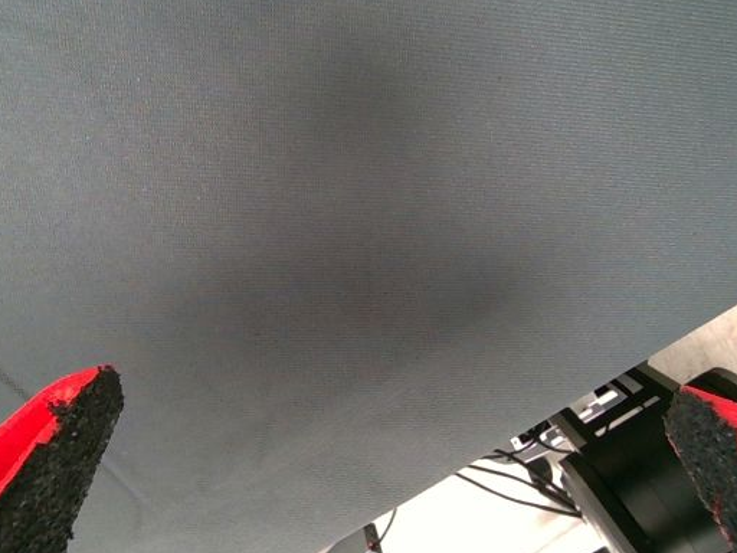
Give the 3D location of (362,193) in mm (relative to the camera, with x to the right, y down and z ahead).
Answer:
(-2, -25, 168)

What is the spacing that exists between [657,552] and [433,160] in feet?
1.409

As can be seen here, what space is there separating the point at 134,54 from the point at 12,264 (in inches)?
2.75

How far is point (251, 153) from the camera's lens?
15.7 centimetres

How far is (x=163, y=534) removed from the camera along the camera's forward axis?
8.08 inches

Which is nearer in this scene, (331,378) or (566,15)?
(566,15)

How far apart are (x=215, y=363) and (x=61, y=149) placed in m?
0.079

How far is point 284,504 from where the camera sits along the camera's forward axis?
21.0 centimetres

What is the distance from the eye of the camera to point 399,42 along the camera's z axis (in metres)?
0.153

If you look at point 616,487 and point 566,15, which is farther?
point 616,487

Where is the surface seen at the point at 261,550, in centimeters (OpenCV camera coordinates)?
(-4.2, 10.7, 21.7)

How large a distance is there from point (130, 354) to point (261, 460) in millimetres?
61

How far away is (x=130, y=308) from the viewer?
167 millimetres

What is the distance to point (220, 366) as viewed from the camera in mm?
182

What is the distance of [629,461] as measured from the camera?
1.597ft

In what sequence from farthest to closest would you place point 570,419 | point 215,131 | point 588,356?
1. point 570,419
2. point 588,356
3. point 215,131

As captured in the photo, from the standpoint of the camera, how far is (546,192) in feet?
0.593

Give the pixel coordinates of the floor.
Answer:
(436, 546)
